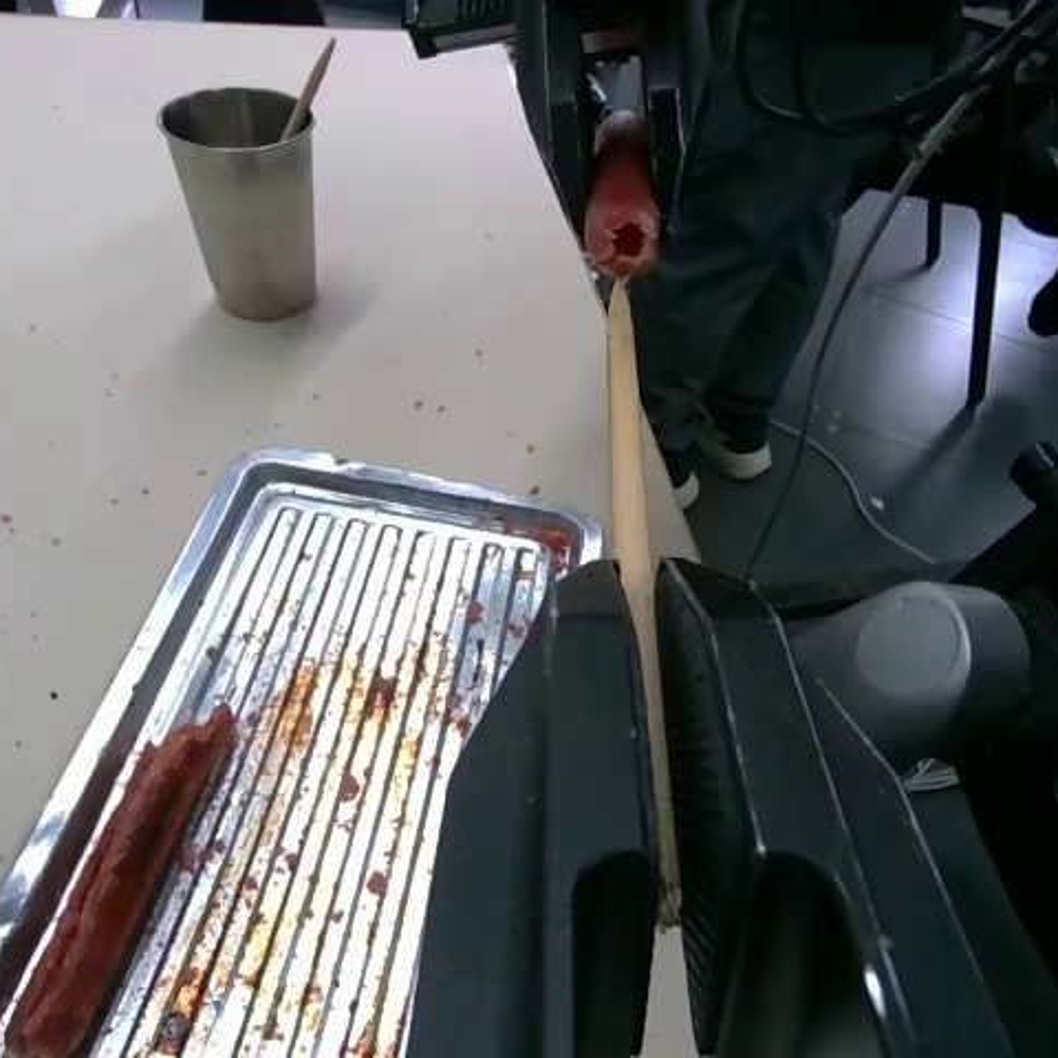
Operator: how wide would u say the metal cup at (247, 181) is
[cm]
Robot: Somewhere near 5.1 cm.
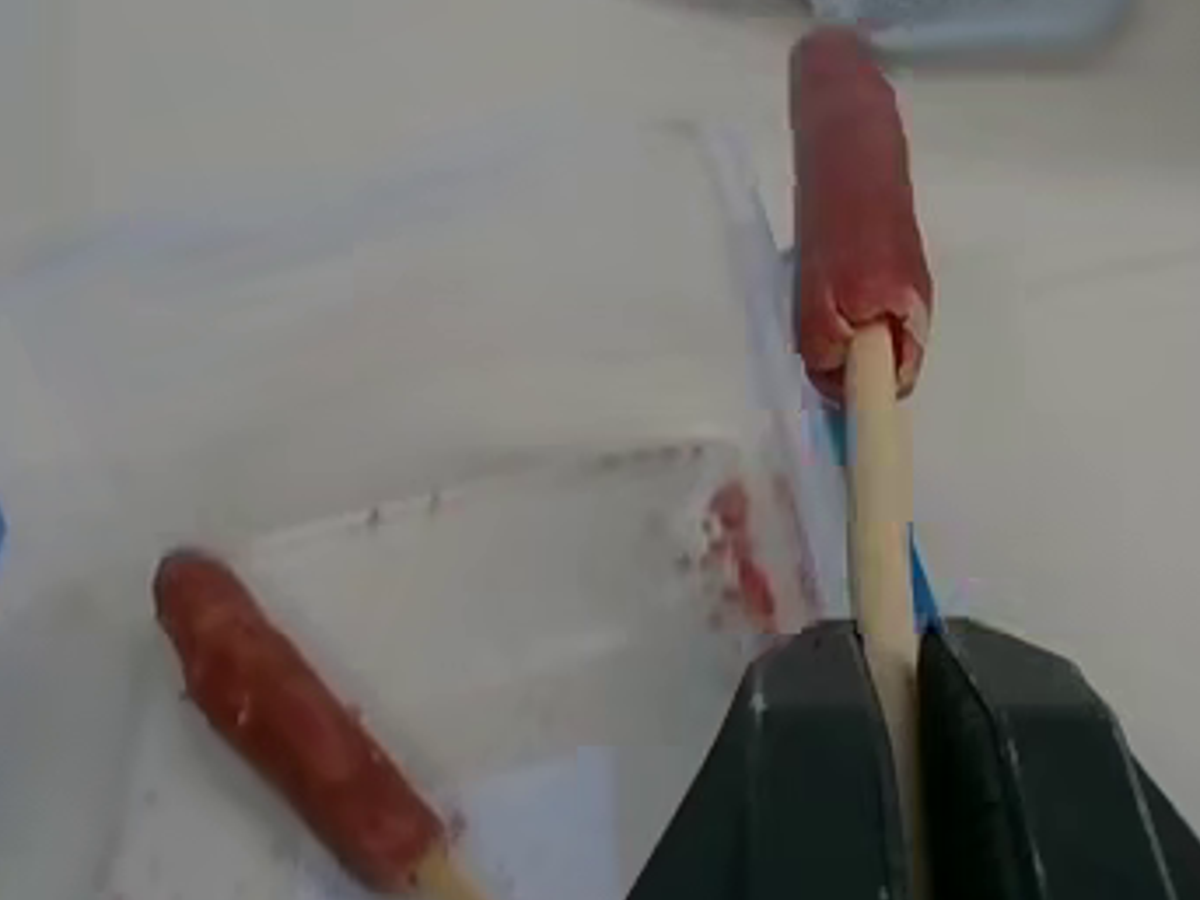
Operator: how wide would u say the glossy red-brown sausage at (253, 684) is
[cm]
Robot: Somewhere near 1.6 cm.
